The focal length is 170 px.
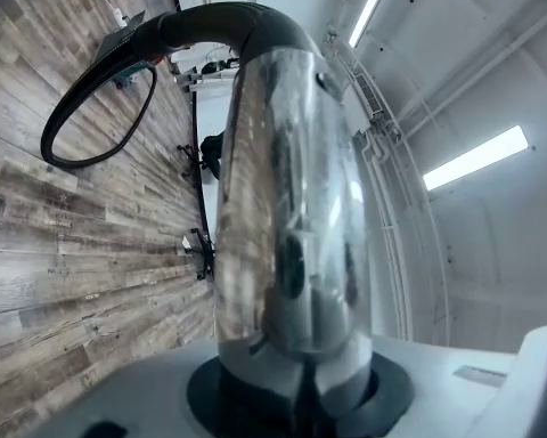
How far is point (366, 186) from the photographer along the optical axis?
2.802 m

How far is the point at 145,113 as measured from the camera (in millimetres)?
1334

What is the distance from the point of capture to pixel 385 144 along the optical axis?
7.946 feet

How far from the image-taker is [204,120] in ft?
9.913

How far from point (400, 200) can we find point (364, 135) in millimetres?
1289

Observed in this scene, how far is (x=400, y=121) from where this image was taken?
226.4 cm

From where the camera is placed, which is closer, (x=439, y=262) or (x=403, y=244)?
(x=439, y=262)

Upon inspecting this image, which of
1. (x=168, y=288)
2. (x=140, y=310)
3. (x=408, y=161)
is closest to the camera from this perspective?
(x=140, y=310)

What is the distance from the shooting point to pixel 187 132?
250.7cm

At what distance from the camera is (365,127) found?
258.7cm

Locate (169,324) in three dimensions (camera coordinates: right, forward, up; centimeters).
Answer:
(-88.2, 116.0, -84.1)

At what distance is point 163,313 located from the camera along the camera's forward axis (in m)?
1.142

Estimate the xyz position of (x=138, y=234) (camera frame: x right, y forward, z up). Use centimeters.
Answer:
(-100.2, 111.5, -8.8)

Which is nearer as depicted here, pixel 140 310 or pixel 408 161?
pixel 140 310

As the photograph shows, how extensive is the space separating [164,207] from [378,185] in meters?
2.884

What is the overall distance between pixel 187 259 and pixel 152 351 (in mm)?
1114

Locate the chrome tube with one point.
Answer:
(291, 204)

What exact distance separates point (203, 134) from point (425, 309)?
4875 millimetres
